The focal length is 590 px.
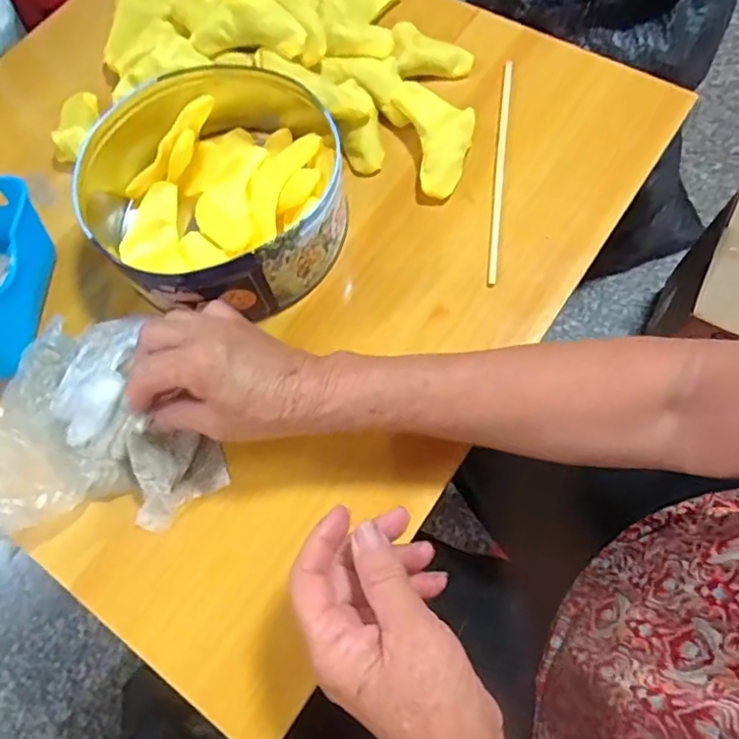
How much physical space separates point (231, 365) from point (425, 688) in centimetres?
19.1

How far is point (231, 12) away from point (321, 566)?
0.451 metres

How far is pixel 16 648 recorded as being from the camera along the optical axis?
2.848 feet

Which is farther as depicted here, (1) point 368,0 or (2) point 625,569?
(1) point 368,0

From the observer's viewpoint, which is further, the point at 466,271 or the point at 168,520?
the point at 466,271

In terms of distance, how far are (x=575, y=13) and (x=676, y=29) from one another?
0.110 m

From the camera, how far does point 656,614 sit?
1.044 ft

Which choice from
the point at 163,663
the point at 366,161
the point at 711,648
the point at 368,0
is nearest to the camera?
the point at 711,648

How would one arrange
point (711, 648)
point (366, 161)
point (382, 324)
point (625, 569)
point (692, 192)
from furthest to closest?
point (692, 192), point (366, 161), point (382, 324), point (625, 569), point (711, 648)

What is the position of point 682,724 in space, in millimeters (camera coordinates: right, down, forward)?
(132, 149, 247)

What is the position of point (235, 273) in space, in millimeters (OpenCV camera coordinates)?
(-91, -65, 398)

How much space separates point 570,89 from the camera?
0.509 metres

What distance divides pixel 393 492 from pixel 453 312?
14.3cm

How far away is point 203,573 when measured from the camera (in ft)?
1.228

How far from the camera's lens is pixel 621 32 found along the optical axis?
0.592 metres

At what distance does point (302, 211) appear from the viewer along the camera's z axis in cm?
45.3

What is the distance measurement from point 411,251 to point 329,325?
9.4cm

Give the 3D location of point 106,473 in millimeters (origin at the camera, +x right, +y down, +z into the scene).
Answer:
(-177, 70, 396)

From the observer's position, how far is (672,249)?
3.290 ft

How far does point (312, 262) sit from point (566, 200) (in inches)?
8.55

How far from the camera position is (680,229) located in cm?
99.1

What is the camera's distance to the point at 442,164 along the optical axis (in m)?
0.471
